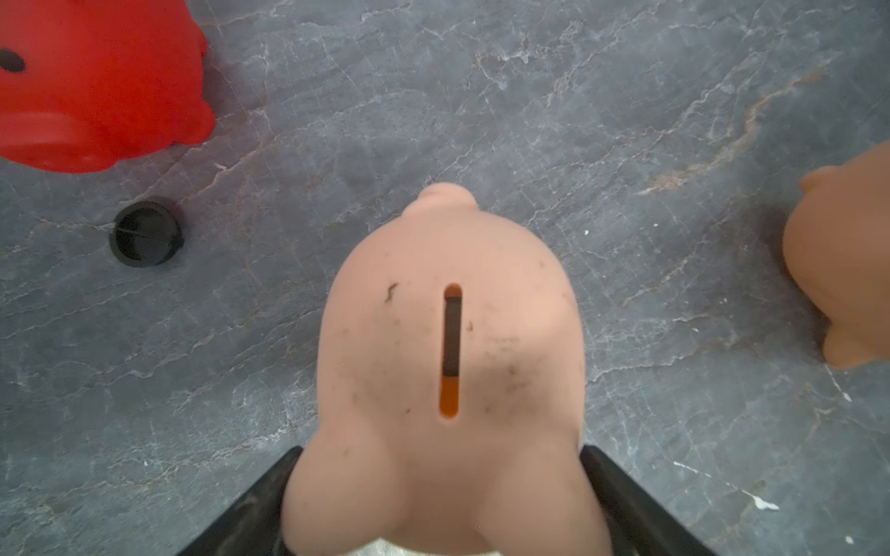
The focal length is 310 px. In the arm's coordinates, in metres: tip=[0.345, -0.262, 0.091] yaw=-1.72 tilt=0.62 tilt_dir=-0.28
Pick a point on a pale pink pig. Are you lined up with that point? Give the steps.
Pale pink pig: pixel (448, 337)
Spot straight below the gripper: (442, 457)
Error right in the picture ≈ 0.000 m
Error up in the picture ≈ 0.034 m
Picture right, in the arm's axes = (cos(yaw), sin(yaw)) = (cos(-1.72), sin(-1.72)) = (-0.149, -0.989)
Picture up, in the arm's axes = (-sin(yaw), cos(yaw)) = (0.989, -0.149)
Move = error right × picture right + error up × picture up = 0.000 × (-0.149, -0.989) + 0.034 × (0.989, -0.149) = (0.034, -0.005) m
Target = tip + move = (0.345, -0.262) + (0.034, -0.005) = (0.379, -0.267) m
Length of the move = √(0.034² + (-0.005)²) = 0.034 m
Lined up (within 0.02 m)? 0.034 ≥ 0.02, so no
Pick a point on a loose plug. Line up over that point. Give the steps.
Loose plug: pixel (147, 232)
Spot straight below the gripper: (442, 457)
Error right in the picture ≈ -0.161 m
Error up in the picture ≈ 0.088 m
Picture right, in the arm's axes = (cos(yaw), sin(yaw)) = (cos(-1.72), sin(-1.72)) = (-0.149, -0.989)
Picture up, in the arm's axes = (-sin(yaw), cos(yaw)) = (0.989, -0.149)
Move = error right × picture right + error up × picture up = -0.161 × (-0.149, -0.989) + 0.088 × (0.989, -0.149) = (0.111, 0.146) m
Target = tip + move = (0.345, -0.262) + (0.111, 0.146) = (0.456, -0.116) m
Length of the move = √(0.111² + 0.146²) = 0.183 m
Already lined up (within 0.02 m)? 0.183 ≥ 0.02, so no
